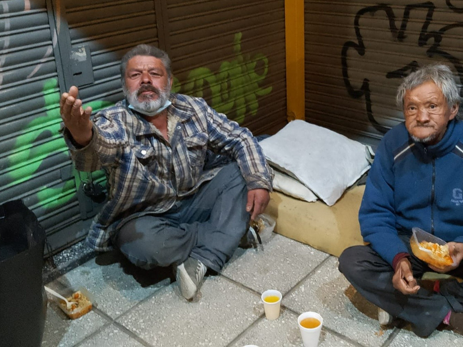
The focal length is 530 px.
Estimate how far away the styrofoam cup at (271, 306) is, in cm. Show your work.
Edge pixels: (271, 289), (271, 320)
Real span ≈ 15.9 cm
Span in pixels = 320 - 289 = 31 px
Depth = focal length · real span / span in pixels = 530 · 15.9 / 31 = 271.8 cm
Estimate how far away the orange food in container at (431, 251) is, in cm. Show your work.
Edge pixels: (409, 239), (453, 261)
Real span ≈ 22.7 cm
Span in pixels = √((453 - 409)² + (261 - 239)²) = 49 px
Depth = focal length · real span / span in pixels = 530 · 22.7 / 49 = 245.5 cm
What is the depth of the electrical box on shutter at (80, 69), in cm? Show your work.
Edge pixels: (79, 46), (83, 86)
Real span ≈ 24.8 cm
Span in pixels = √((83 - 79)² + (86 - 46)²) = 40 px
Depth = focal length · real span / span in pixels = 530 · 24.8 / 40 = 328.6 cm
